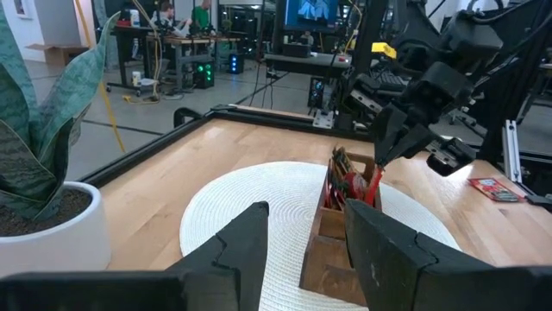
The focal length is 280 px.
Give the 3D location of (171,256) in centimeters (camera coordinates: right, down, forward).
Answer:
(-12.6, 11.4, 32.5)

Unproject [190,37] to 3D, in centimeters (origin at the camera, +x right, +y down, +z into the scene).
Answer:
(-117.8, -161.6, 371.1)

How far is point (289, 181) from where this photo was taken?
1.652 feet

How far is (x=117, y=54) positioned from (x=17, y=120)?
4299mm

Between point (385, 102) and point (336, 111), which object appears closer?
point (385, 102)

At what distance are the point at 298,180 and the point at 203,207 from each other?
17.7cm

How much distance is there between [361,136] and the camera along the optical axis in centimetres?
72.8

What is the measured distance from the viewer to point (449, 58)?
361 millimetres

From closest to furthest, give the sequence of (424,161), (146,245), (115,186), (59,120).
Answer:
(59,120), (146,245), (115,186), (424,161)

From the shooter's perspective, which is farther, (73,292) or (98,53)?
(98,53)

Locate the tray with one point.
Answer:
(332,238)

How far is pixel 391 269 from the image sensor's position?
0.070 m

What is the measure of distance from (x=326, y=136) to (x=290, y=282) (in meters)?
0.495

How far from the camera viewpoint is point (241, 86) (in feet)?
14.485

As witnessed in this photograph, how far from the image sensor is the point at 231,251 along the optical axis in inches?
2.60

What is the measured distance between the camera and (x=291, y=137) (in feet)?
2.341

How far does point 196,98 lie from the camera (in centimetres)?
366.2

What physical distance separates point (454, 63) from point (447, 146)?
108 millimetres
